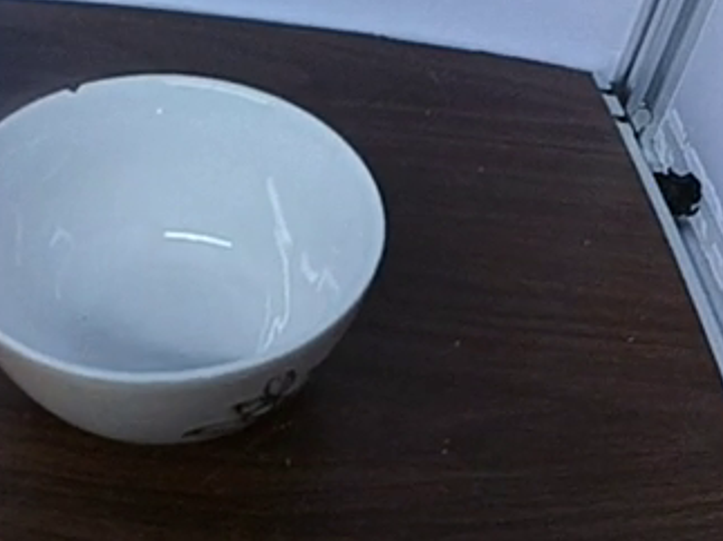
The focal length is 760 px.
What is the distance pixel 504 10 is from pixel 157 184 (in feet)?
0.93

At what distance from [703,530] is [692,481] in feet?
0.06

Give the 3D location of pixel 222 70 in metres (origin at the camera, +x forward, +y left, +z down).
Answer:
(0.356, 0.068, -0.097)

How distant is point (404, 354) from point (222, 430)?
0.276 feet

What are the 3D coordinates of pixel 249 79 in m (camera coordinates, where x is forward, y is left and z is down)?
(0.355, 0.054, -0.092)

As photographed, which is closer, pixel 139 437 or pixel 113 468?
pixel 139 437

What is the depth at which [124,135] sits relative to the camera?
22.0 centimetres

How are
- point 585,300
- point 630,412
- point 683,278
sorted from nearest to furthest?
point 630,412 < point 585,300 < point 683,278

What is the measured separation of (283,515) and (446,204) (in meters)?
0.16

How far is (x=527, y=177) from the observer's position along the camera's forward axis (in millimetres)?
338

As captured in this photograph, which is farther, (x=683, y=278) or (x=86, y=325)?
(x=683, y=278)

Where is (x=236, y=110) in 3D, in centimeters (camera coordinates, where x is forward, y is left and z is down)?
(22.8, 3.9, -4.9)

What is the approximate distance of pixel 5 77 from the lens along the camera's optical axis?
1.056ft

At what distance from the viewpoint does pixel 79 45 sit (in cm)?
35.2

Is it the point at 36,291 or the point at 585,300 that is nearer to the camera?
the point at 36,291

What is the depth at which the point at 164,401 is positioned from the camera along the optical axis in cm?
15.9

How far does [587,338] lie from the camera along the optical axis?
0.892 ft

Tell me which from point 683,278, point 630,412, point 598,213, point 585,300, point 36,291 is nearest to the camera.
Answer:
point 36,291

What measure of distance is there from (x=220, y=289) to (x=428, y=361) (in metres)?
0.07

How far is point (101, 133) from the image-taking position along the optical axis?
21.7 cm

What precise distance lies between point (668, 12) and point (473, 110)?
15.9 cm

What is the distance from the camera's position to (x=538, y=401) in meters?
0.25

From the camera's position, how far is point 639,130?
0.43 metres
